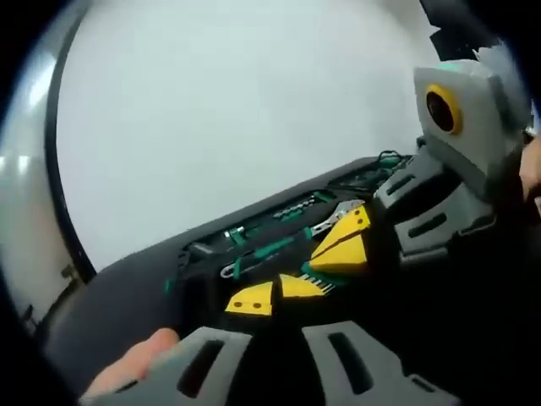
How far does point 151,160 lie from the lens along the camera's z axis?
0.423 m

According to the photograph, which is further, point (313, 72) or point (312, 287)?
point (313, 72)

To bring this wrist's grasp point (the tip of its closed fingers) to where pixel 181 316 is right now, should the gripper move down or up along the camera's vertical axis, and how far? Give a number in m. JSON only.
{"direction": "down", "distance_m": 0.046}

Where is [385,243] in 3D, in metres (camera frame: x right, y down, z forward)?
(0.064, 0.024, 0.088)

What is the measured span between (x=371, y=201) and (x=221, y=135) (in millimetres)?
481

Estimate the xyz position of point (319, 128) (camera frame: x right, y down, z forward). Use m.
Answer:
(0.170, -0.277, 0.611)

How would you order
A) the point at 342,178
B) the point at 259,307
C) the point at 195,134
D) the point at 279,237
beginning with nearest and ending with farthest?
the point at 259,307
the point at 279,237
the point at 342,178
the point at 195,134

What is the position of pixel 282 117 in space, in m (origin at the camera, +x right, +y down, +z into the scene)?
(0.028, -0.286, 0.552)

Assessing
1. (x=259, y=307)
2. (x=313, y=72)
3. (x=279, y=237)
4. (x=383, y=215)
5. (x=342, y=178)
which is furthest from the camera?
(x=313, y=72)

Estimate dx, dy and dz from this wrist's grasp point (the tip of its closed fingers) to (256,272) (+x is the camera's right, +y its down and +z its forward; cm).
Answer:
(-1.3, 1.3, 2.8)

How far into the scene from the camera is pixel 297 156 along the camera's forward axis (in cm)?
59.5

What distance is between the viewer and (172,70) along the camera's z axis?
0.384 m

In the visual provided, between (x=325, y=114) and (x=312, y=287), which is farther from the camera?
(x=325, y=114)

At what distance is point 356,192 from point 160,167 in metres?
0.501

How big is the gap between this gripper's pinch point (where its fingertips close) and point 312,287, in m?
0.044

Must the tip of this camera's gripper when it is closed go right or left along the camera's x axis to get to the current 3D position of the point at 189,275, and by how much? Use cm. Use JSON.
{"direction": "left", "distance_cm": 9.4}

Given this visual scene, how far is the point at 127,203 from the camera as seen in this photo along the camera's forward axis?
40.8 cm

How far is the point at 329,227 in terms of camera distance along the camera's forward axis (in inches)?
7.52

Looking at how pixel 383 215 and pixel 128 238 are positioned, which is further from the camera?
pixel 128 238

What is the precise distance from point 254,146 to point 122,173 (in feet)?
1.400

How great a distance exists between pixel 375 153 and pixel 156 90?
94.2cm

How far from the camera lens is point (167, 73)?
0.380 m

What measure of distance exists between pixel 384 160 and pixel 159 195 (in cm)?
63.4

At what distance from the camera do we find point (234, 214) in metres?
0.488

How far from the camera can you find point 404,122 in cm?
83.8

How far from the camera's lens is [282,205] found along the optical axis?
318 millimetres

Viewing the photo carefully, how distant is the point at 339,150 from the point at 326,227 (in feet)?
1.841
